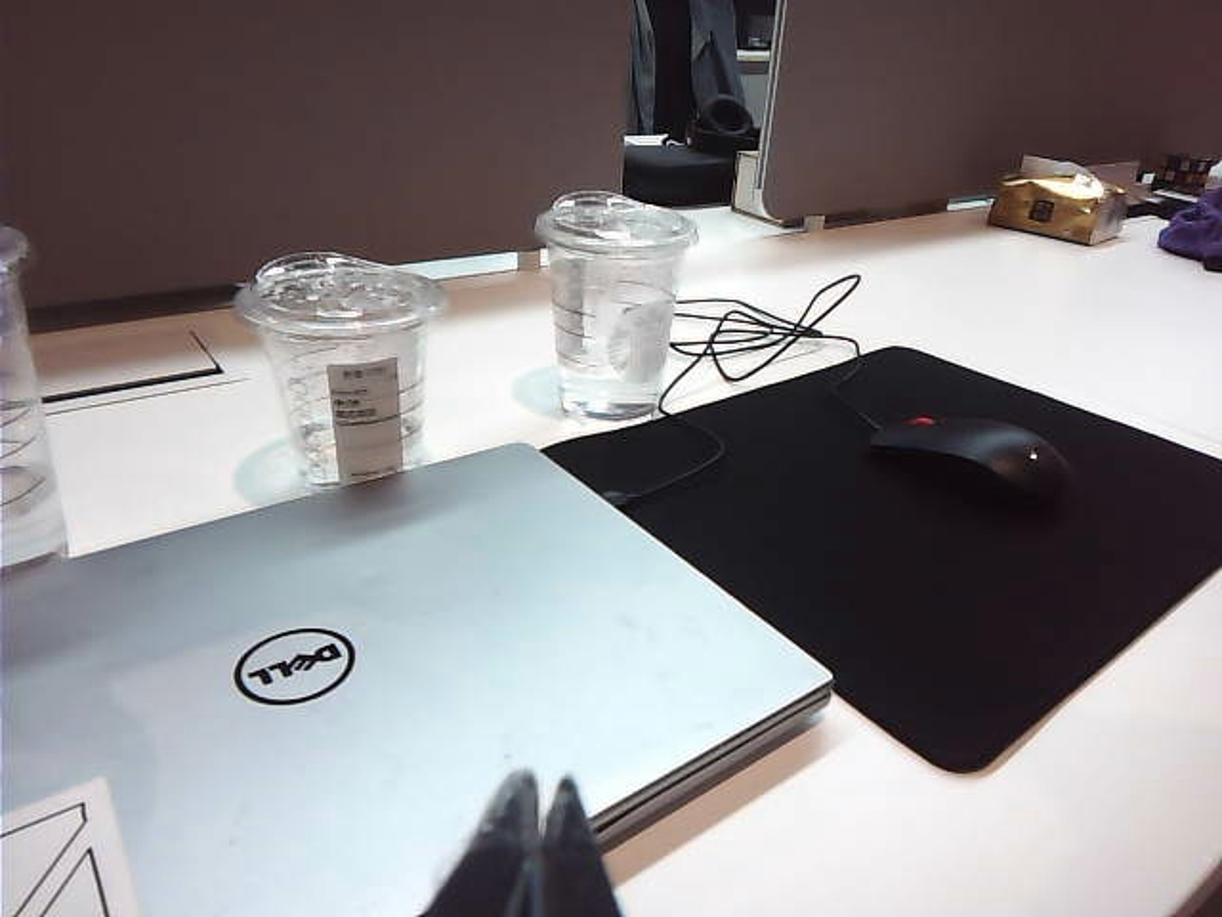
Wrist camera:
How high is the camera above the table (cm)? 23.4 centimetres
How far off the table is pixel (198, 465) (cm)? 0.0 centimetres
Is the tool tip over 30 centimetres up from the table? Nope
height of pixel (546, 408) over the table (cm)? 0.0 centimetres
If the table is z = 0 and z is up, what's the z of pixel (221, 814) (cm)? 1.7 centimetres
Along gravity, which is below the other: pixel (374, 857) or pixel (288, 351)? Pixel (374, 857)
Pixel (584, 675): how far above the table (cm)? 1.7 centimetres
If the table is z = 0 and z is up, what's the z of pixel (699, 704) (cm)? 1.8 centimetres
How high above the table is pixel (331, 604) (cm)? 1.7 centimetres
